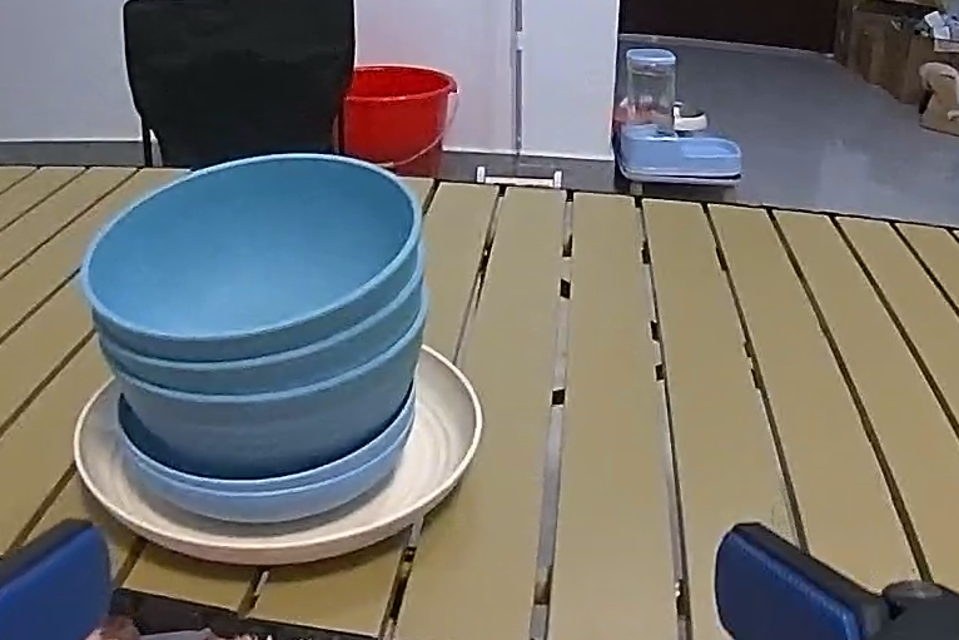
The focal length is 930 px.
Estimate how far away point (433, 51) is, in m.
2.105
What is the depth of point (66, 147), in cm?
236.9
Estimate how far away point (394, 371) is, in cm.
38.1
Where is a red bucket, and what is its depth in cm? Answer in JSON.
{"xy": [396, 109], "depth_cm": 188.6}
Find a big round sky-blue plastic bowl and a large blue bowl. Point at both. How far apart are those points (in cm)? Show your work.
Big round sky-blue plastic bowl: pixel (382, 331), depth ≈ 36.4 cm
Large blue bowl: pixel (257, 257), depth ≈ 45.0 cm
Difference in the image plane ≈ 7.3 cm
Depth difference = 45.0 - 36.4 = 8.6 cm
Straight-line distance = √(difference in the image plane² + depth difference²) = √(7.3² + 8.6²) = 11.3 cm
